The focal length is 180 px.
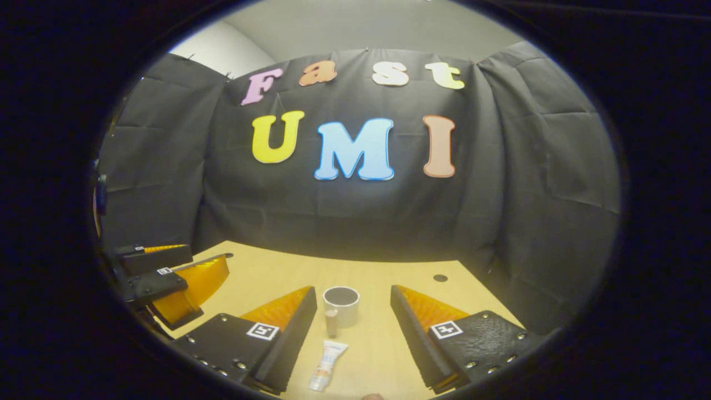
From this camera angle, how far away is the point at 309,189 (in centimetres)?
78.0

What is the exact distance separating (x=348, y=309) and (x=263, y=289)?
29.1cm

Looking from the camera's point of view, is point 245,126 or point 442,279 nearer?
point 442,279

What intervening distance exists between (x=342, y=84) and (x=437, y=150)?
24.39 inches

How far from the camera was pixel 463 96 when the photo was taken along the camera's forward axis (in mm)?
625

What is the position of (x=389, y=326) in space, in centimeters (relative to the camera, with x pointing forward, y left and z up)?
(31.6, -7.6, -31.8)

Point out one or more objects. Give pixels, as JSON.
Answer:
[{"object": "soft toothpaste", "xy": [328, 364]}]

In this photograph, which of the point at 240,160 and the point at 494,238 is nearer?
the point at 494,238

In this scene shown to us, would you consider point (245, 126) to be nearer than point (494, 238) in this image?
No

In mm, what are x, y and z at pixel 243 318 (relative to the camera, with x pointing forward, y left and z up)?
(70, 70, -79)

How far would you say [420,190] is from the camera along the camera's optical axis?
709 millimetres

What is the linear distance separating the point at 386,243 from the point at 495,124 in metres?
0.868

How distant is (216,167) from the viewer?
2.708ft

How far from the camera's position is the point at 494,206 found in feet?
2.138

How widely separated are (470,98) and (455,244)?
0.838 m

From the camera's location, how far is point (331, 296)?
13.92 inches

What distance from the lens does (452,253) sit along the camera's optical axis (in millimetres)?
716

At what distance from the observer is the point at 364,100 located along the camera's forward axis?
2.360 feet
